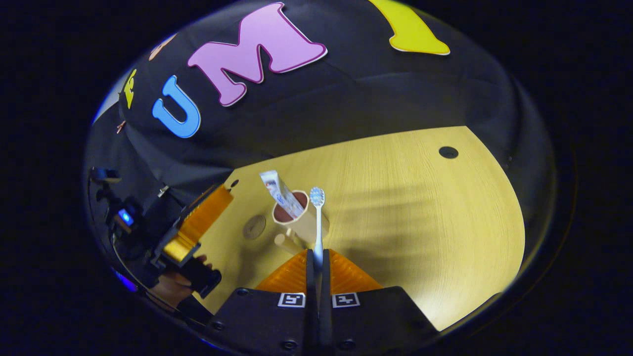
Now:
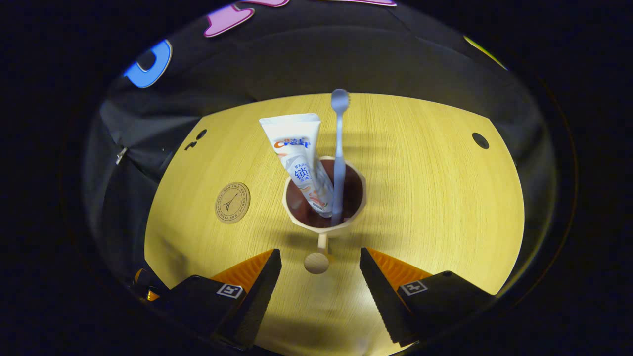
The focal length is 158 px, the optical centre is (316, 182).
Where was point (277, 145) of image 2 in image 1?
[266, 185]
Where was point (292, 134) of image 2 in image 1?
[270, 181]
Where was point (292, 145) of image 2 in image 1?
[271, 186]
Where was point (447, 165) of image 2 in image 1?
[404, 184]
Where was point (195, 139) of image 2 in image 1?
[230, 187]
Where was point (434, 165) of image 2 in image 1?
[391, 187]
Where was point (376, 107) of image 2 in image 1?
[353, 151]
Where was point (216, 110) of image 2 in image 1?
[245, 164]
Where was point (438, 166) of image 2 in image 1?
[395, 187]
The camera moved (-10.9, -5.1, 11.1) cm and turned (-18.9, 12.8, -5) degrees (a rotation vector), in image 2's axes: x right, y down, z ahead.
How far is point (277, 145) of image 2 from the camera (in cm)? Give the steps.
In image 1: (266, 185)
Lens distortion: too large to triangulate
Depth ≈ 11.4 cm
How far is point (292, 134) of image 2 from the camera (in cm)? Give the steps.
In image 1: (270, 181)
Lens distortion: too large to triangulate
Depth ≈ 10.4 cm
